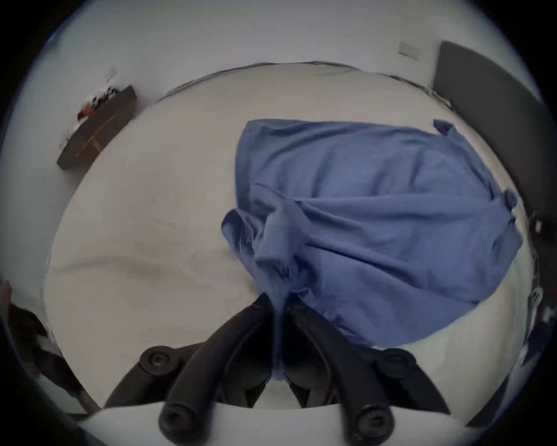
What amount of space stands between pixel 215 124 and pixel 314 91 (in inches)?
10.08

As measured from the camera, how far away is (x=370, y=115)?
0.791 ft

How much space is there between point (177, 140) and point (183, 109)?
0.739 feet

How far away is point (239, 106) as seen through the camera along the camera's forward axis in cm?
29.1

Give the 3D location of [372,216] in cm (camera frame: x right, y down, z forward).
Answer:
(10.0, -0.8, 15.8)

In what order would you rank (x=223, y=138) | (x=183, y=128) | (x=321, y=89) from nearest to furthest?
(x=223, y=138) → (x=183, y=128) → (x=321, y=89)

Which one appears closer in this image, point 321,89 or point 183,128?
point 183,128

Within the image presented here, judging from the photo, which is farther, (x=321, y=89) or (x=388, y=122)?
(x=321, y=89)

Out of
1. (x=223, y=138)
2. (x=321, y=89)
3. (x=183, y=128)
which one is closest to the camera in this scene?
(x=223, y=138)

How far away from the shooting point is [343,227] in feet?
0.52

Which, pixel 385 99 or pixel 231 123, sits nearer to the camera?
pixel 231 123

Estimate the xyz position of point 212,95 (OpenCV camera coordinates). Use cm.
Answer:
(-20.8, -39.9, 38.6)

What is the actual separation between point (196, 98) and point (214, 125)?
0.32 m

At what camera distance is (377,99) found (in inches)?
11.77

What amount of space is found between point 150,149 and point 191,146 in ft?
0.44

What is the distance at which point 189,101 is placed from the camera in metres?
0.40

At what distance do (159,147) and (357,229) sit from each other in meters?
0.36

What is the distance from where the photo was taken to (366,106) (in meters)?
0.27

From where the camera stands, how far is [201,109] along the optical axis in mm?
319

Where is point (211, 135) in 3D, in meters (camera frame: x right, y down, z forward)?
(-0.110, -0.145, 0.232)

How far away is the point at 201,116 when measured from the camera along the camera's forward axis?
0.29 m

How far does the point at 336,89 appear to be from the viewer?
0.33 metres

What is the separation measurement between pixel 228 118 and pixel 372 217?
0.29 m
